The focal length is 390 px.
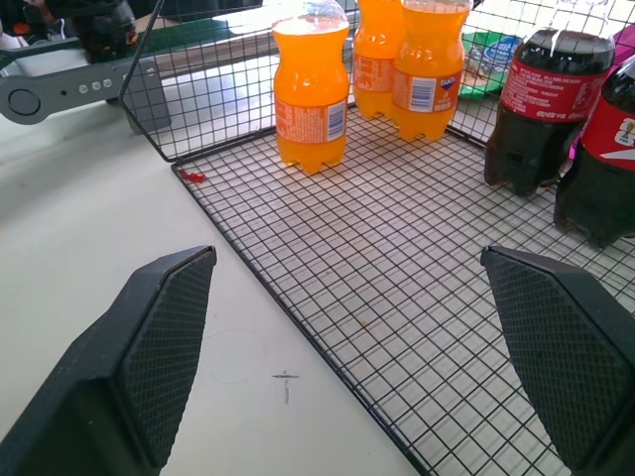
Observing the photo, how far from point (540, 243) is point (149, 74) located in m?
0.384

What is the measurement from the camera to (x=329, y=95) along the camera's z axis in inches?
12.04

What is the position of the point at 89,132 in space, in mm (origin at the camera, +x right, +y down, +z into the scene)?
(-241, -111, 420)

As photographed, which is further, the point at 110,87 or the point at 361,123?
the point at 361,123

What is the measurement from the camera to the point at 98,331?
0.063 meters

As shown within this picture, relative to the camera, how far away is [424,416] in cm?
19.7

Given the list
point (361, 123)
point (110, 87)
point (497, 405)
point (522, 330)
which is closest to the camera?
point (522, 330)

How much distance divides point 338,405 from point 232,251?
0.133 meters

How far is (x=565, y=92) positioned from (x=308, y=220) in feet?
0.638

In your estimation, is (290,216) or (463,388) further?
(290,216)

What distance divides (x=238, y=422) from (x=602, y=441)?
0.168m

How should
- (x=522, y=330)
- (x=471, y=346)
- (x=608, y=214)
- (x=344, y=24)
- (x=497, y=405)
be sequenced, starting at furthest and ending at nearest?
(x=344, y=24) → (x=608, y=214) → (x=471, y=346) → (x=497, y=405) → (x=522, y=330)

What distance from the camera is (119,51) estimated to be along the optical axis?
0.374m

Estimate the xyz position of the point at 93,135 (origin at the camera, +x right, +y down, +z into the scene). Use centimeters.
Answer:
(-23.3, -10.7, 41.4)

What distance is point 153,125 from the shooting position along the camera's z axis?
1.372 ft

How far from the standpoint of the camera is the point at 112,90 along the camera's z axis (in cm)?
37.7

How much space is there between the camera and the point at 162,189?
34.0cm

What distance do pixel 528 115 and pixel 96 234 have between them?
32.8 cm

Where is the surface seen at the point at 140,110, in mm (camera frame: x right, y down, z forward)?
(-179, -129, 404)

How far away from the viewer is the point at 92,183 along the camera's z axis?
34.8cm

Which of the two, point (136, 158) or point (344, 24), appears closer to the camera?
point (344, 24)

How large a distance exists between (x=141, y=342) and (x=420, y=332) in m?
0.199

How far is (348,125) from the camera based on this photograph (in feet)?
1.387
